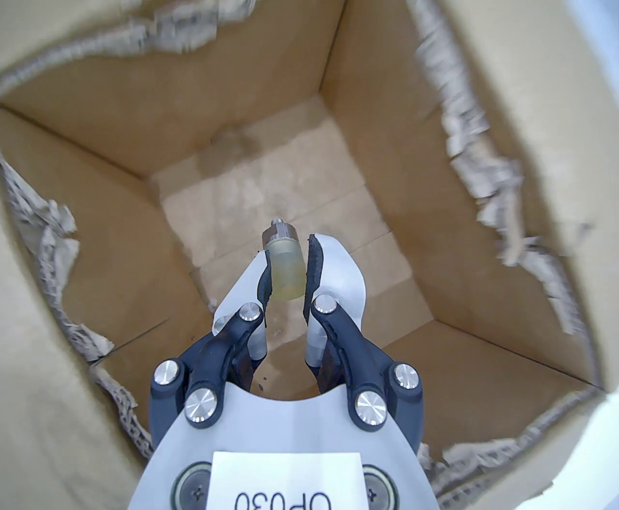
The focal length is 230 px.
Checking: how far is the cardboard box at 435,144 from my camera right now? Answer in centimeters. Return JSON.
{"answer_cm": 14.5}

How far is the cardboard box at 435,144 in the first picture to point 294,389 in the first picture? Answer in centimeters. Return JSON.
{"answer_cm": 26.5}

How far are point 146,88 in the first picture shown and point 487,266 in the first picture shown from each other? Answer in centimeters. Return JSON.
{"answer_cm": 26.1}

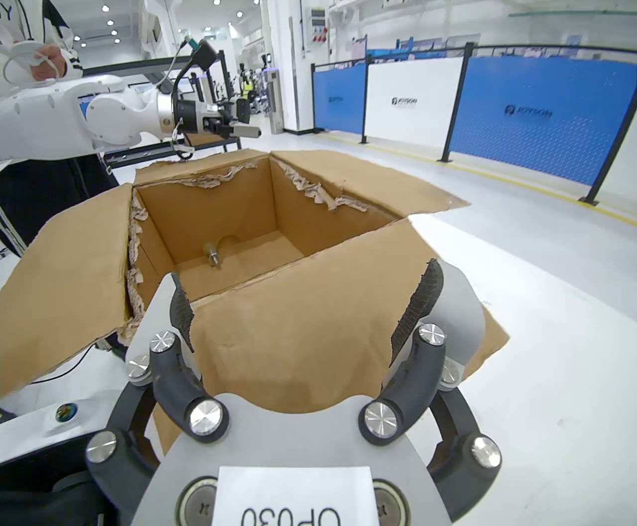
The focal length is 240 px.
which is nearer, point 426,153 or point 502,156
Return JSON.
{"answer": "point 502,156"}

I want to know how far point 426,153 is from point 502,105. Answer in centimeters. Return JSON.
{"answer_cm": 94.3}

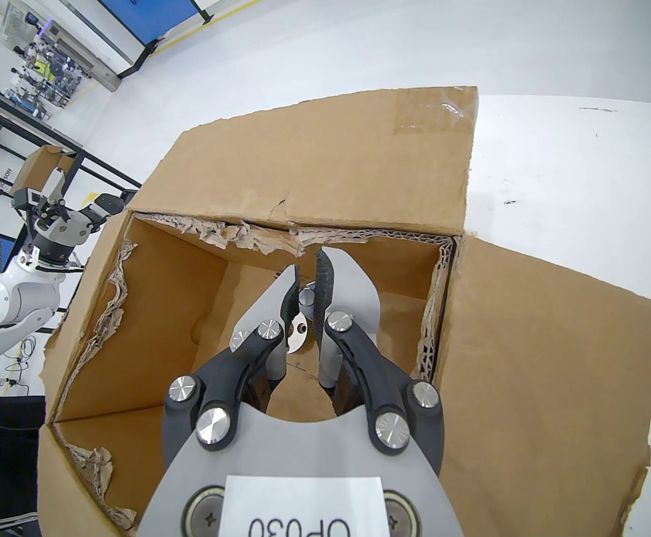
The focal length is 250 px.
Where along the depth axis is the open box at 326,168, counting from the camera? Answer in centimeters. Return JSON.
{"answer_cm": 16.0}

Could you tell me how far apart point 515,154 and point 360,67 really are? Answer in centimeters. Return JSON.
{"answer_cm": 148.6}

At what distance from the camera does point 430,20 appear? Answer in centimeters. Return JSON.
{"answer_cm": 121.7}

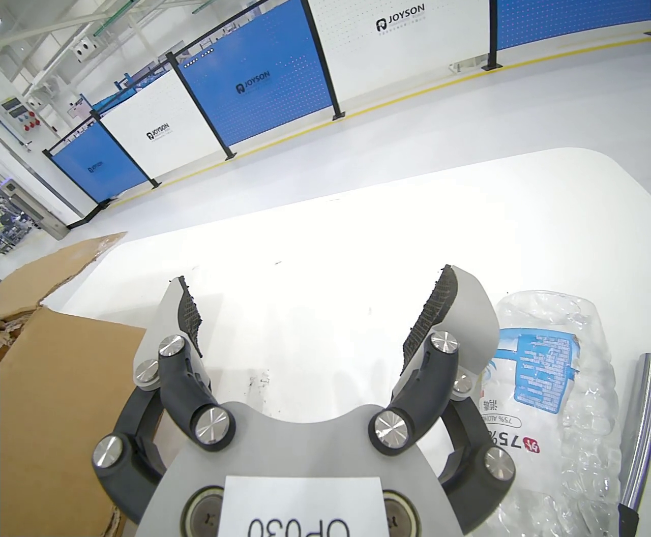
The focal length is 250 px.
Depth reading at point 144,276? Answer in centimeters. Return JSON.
{"answer_cm": 49.1}

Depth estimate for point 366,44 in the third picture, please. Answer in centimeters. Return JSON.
{"answer_cm": 138.3}

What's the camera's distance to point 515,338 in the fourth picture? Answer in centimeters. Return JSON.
{"answer_cm": 14.0}

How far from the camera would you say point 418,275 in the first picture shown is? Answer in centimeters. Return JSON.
{"answer_cm": 25.3}

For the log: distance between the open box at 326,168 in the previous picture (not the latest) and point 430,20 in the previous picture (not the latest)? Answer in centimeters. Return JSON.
{"answer_cm": 176.7}

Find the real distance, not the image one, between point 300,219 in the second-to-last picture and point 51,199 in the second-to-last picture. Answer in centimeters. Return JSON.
{"answer_cm": 43.9}

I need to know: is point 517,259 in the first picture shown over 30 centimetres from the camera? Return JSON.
{"answer": false}

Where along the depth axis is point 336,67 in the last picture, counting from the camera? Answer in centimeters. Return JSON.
{"answer_cm": 217.3}

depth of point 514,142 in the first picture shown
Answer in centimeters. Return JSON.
{"answer_cm": 10.6}

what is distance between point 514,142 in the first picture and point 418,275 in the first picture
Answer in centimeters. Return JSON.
{"answer_cm": 16.9}

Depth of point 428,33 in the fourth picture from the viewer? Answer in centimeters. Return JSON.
{"answer_cm": 188.4}

